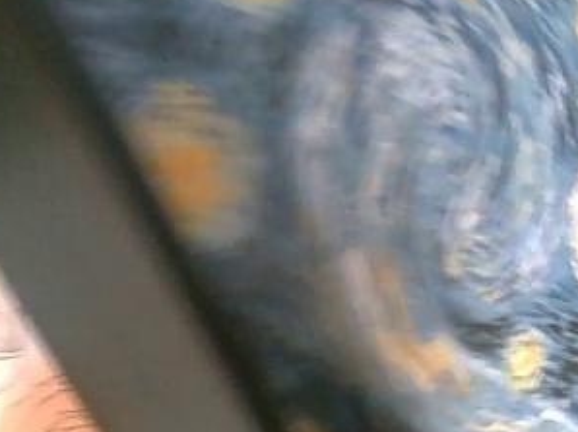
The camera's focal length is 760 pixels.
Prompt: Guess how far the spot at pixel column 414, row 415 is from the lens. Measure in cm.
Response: Approximately 9.7 centimetres.

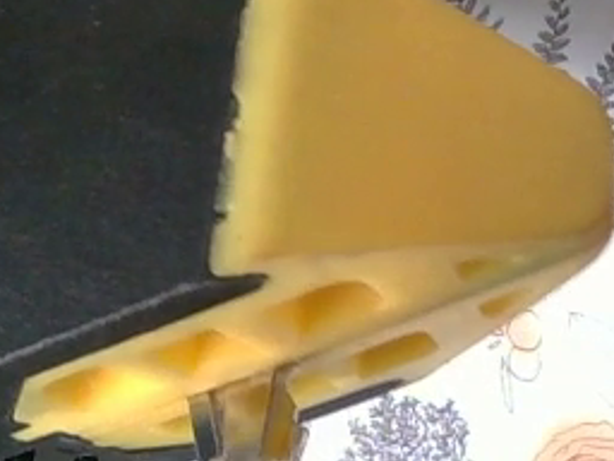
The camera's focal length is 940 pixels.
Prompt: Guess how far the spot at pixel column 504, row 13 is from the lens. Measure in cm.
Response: Approximately 24.7 centimetres.

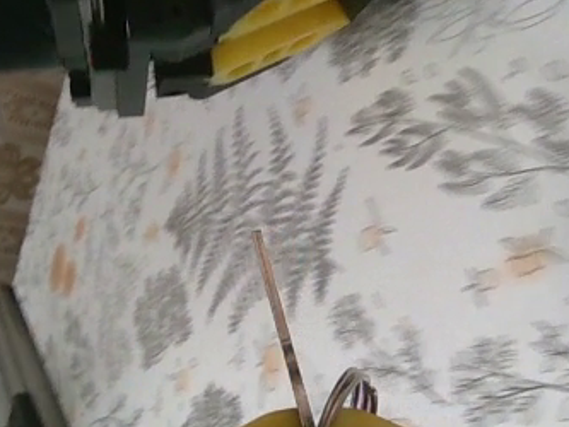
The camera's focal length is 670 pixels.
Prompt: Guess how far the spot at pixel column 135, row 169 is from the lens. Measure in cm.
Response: Approximately 42.9 centimetres.

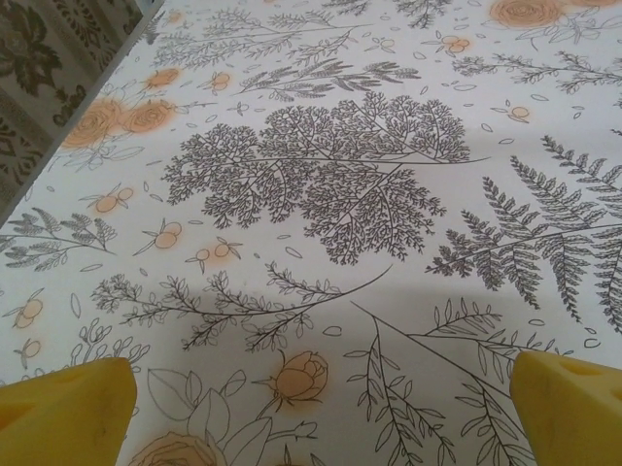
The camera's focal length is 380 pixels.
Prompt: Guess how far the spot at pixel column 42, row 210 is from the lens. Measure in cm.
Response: Approximately 20.6 centimetres.

